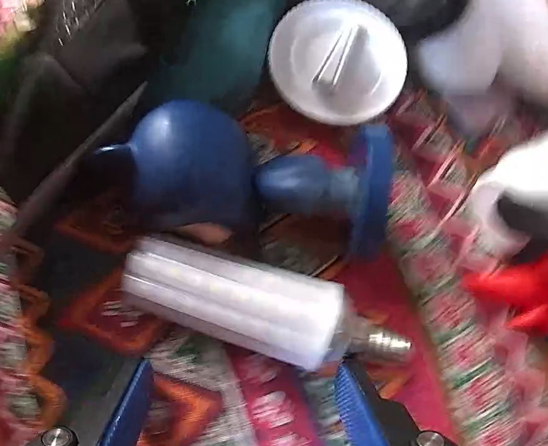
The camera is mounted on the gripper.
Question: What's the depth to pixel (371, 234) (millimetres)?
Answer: 127mm

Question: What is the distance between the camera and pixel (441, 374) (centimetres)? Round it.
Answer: 14cm

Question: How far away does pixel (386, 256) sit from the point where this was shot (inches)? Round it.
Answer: 6in

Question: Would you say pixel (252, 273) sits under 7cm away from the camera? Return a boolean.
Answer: False

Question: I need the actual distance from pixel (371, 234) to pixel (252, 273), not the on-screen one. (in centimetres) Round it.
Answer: 4cm

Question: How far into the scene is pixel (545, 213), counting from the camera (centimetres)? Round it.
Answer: 12cm

